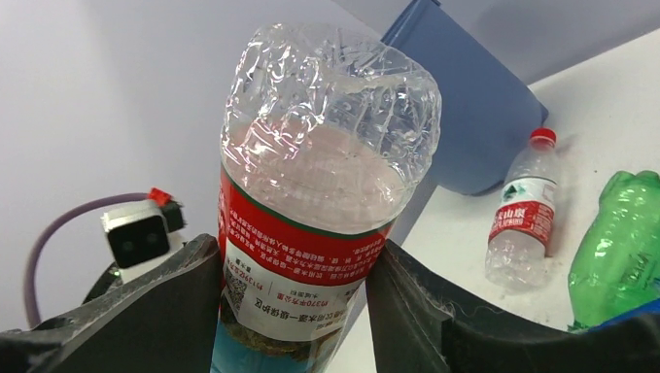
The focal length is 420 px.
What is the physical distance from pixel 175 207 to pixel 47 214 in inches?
22.57

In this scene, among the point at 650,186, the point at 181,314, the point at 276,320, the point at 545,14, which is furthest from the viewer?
the point at 545,14

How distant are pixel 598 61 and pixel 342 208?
0.708 m

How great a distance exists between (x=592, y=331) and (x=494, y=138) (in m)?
0.612

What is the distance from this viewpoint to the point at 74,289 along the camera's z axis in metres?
0.723

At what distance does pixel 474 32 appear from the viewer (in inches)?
30.65

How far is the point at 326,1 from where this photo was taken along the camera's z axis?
91.3 cm

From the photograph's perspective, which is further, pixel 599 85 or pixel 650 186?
pixel 599 85

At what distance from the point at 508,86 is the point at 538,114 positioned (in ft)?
0.216

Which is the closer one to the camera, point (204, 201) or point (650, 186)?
point (650, 186)

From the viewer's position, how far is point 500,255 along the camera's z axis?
1.610 feet

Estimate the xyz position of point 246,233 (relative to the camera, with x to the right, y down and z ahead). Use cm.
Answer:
(-2.1, 1.2, 10.3)

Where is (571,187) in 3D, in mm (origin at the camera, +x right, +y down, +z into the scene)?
(293, 2, 530)

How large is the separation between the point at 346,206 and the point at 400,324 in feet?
0.101

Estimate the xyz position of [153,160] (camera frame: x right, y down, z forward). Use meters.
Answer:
(-0.338, -0.049, 0.786)

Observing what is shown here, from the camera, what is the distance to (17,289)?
0.705 meters

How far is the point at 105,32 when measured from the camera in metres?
0.781

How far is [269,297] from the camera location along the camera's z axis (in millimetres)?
110

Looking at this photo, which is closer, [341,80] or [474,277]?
[341,80]

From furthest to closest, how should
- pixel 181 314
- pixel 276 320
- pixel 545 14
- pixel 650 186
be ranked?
pixel 545 14 > pixel 650 186 > pixel 276 320 > pixel 181 314

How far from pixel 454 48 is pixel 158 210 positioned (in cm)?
46.8

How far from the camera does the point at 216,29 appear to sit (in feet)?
2.759

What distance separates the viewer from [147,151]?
0.784m
